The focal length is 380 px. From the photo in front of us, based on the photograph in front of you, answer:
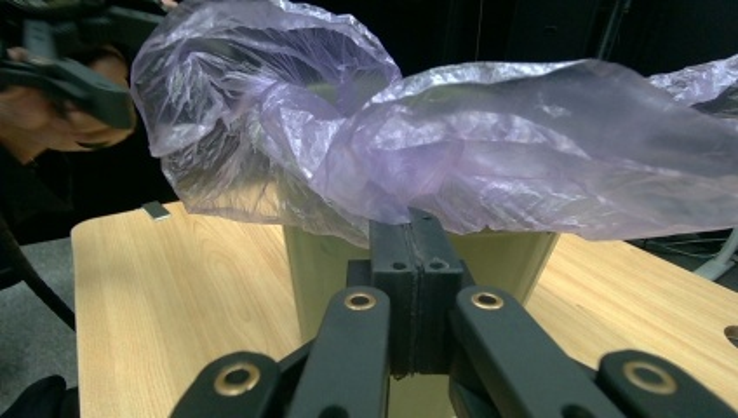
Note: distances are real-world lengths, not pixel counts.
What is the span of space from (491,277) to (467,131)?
110mm

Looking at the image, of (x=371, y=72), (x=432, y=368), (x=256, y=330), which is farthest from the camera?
(x=256, y=330)

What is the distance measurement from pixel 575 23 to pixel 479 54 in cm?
35.2

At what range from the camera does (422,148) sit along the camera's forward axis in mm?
108

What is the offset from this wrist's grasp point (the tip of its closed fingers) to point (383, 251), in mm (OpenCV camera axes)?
(-5, 3, -26)

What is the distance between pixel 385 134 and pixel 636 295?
43.0cm

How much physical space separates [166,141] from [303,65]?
0.065 m

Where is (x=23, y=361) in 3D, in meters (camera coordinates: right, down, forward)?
(-0.914, 0.404, 0.999)

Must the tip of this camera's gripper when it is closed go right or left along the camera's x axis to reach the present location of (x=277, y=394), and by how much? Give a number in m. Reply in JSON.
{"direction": "left", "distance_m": 0.022}

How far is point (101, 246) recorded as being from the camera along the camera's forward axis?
423 mm

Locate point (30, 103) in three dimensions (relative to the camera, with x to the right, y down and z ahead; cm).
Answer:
(-22.1, -6.9, 24.6)

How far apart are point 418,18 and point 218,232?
1327 millimetres

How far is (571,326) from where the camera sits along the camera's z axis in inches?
14.24

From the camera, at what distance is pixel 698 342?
13.96 inches

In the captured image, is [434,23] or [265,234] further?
[434,23]

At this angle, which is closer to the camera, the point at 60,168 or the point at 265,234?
the point at 60,168

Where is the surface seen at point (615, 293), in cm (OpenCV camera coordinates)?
(26.9, 9.2, 40.9)

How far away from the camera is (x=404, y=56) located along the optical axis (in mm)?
1524

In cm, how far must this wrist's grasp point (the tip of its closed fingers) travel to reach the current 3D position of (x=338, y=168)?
2.8

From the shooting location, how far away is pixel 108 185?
45.09 inches

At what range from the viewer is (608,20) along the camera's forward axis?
1758 mm

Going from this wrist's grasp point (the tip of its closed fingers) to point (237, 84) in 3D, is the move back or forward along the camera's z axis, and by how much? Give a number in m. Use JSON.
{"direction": "forward", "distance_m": 0.025}

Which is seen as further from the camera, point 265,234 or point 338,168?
point 265,234

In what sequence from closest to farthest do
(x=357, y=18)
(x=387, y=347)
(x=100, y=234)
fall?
(x=387, y=347)
(x=100, y=234)
(x=357, y=18)

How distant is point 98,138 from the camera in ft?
0.921

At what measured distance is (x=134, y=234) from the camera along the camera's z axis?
1.469 feet
